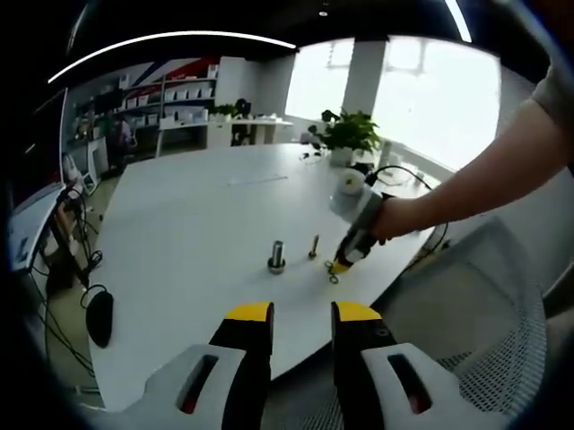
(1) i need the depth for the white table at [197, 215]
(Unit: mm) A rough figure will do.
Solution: 470
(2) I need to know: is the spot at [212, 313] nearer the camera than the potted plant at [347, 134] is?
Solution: yes
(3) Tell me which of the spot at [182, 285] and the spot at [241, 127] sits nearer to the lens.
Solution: spot at [182, 285]
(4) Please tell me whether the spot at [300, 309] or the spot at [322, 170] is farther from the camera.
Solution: spot at [322, 170]
